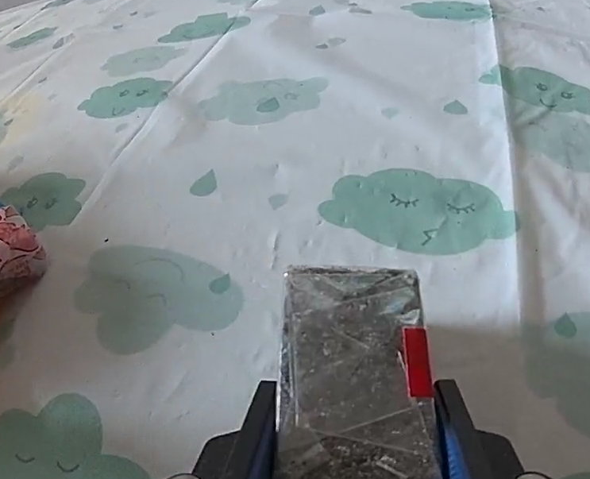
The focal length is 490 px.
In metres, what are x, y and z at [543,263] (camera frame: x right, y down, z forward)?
(0.084, 0.008, 0.151)

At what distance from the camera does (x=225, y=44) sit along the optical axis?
305 mm

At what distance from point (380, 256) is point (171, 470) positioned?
0.096 meters

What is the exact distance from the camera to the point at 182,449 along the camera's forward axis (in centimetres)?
12.7

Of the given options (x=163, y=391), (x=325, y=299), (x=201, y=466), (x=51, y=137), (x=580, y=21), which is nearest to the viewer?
(x=201, y=466)

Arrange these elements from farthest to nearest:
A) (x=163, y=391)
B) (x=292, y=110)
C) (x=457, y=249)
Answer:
(x=292, y=110)
(x=457, y=249)
(x=163, y=391)

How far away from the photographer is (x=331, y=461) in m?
0.092

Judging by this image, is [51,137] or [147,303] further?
[51,137]

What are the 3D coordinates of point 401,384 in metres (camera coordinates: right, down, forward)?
(0.023, 0.032, 0.102)

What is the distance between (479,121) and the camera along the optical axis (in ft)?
0.692

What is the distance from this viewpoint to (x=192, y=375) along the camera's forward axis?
5.62 inches

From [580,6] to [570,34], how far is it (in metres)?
0.073

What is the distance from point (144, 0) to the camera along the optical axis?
42.5 centimetres

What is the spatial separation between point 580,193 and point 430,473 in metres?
0.139

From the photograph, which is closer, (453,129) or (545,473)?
(545,473)

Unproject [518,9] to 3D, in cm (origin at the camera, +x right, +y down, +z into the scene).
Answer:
(16.2, -17.6, 31.0)

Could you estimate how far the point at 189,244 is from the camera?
18.2 centimetres

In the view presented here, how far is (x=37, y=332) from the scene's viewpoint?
0.163m

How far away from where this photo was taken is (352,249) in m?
0.168

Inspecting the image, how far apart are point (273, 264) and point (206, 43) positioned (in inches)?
8.35

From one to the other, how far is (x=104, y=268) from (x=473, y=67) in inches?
8.40

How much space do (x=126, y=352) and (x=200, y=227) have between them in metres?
0.057

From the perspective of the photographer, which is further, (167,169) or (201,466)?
(167,169)
